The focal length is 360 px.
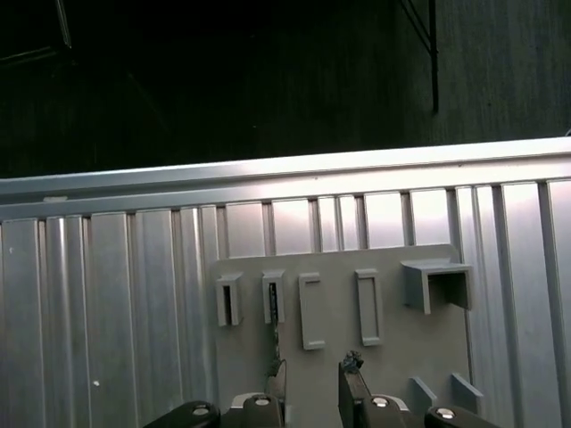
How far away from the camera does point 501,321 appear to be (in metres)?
0.301

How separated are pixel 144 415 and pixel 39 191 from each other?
8.47 inches

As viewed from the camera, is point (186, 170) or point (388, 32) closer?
point (186, 170)

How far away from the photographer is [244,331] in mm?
296

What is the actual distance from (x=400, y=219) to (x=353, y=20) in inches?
42.42

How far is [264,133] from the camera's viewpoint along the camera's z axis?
1.132m

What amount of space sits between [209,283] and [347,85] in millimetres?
1006

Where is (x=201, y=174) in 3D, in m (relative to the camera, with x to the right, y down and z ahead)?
(-0.072, -0.038, 0.306)

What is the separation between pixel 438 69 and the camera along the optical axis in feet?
3.733

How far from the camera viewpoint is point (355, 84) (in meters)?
1.141

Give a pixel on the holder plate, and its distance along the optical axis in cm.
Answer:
[393, 358], 29.4 cm

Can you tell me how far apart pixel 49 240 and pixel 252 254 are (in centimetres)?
17.8

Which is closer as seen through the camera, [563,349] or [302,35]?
[563,349]

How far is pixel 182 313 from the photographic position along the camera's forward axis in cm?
30.2

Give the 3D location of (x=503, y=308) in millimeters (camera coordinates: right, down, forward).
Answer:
(189, 78, 302)

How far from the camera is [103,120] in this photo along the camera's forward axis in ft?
3.743

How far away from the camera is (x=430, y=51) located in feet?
3.388

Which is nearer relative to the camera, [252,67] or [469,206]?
[469,206]
